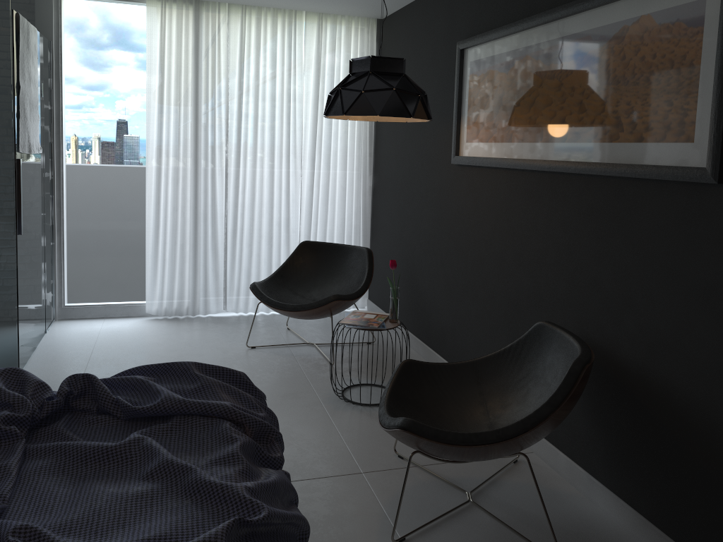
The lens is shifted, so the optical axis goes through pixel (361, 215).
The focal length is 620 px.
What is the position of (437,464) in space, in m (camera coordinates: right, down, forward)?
(0.34, 1.12, 2.82)

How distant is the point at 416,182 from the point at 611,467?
239 centimetres

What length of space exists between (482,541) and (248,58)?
385 centimetres

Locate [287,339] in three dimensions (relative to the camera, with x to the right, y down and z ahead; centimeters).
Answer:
(-54, 91, 455)

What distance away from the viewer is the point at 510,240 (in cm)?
319

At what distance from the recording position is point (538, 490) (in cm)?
222

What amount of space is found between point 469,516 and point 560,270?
1.10m

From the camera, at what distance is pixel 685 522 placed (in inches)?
82.6

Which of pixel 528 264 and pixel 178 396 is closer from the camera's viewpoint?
pixel 178 396

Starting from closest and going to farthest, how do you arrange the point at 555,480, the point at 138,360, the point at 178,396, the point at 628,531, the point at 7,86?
1. the point at 178,396
2. the point at 628,531
3. the point at 555,480
4. the point at 7,86
5. the point at 138,360

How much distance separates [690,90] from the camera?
2.08 meters

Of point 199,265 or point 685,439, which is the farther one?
point 199,265

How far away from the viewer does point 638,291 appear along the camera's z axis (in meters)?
2.32

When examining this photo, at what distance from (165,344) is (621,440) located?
3052 mm

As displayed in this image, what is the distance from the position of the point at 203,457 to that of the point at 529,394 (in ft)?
4.72

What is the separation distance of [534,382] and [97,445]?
1710 mm

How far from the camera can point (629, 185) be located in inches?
93.2

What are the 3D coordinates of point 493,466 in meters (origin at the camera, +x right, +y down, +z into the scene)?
(0.60, 1.13, 2.81)

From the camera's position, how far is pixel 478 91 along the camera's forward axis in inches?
138

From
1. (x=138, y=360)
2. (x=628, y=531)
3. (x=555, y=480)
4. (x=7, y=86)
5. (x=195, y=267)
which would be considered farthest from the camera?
(x=195, y=267)

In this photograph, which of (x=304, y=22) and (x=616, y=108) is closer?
(x=616, y=108)

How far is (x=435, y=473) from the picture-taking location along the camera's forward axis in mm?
2737

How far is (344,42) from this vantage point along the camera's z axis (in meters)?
5.19
